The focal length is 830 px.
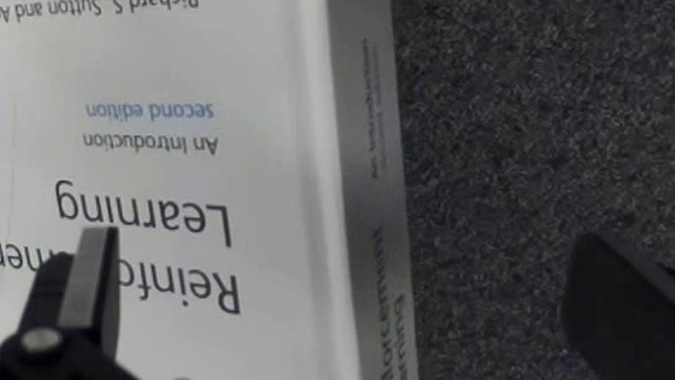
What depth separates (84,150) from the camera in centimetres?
21.8

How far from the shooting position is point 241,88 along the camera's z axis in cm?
19.2

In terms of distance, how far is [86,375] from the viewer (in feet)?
0.340

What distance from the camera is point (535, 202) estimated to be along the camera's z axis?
0.998 metres

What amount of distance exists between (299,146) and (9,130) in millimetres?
94

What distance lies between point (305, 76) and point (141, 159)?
0.178 ft

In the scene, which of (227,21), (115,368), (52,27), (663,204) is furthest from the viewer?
(663,204)

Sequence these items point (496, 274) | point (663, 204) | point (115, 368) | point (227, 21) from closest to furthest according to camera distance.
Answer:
point (115, 368) → point (227, 21) → point (663, 204) → point (496, 274)

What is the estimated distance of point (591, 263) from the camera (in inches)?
6.44

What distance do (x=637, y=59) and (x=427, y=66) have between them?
212 millimetres

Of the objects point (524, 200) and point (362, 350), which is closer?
point (362, 350)

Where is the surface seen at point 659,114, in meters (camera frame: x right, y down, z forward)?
(0.320, -0.079, 0.917)

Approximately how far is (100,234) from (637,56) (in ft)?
2.762

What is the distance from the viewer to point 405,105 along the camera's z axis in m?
1.013

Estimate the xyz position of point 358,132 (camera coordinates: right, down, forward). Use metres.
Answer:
(0.004, -0.013, 0.195)

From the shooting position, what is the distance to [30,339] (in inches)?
4.24

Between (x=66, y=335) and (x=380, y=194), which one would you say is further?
(x=380, y=194)

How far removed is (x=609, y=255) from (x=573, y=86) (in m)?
0.815

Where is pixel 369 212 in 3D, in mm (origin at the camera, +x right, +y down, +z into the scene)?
(7, 5, 203)

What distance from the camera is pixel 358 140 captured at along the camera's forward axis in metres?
0.195

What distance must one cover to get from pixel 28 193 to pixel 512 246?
0.847 m

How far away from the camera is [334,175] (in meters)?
0.191

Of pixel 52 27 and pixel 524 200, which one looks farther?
pixel 524 200
